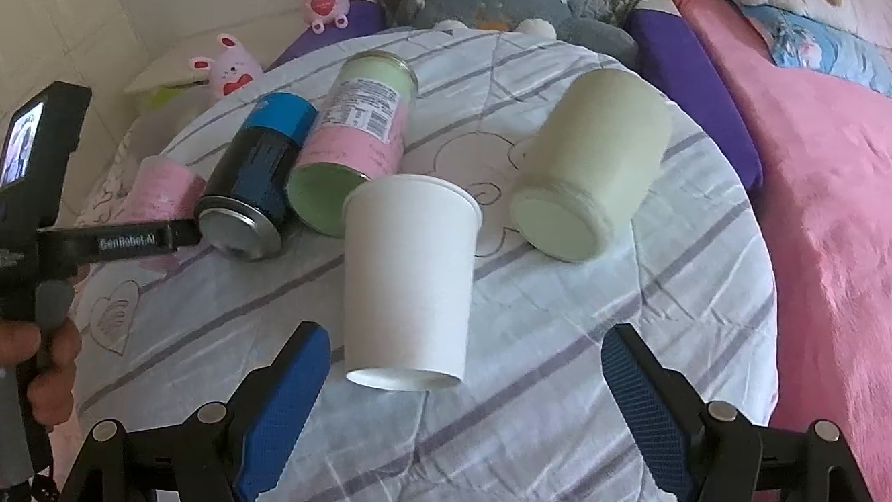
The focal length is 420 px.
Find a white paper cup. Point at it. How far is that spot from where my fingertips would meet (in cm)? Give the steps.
Where the fingertips would meet: at (467, 335), depth ≈ 12.9 cm
White paper cup: at (410, 228), depth ≈ 18.2 cm
Ahead = object depth − fingertip depth = 18.2 − 12.9 = 5.3 cm
Right of the fingertips ≈ -2.5 cm
Down from the fingertips ≈ -3.3 cm
Straight-line distance = √(ahead² + right² + down²) = √(5.3² + (-2.5)² + (-3.3)²) = 6.7 cm
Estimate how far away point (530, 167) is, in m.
0.215
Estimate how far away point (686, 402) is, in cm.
7.3
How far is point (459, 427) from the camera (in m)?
0.179
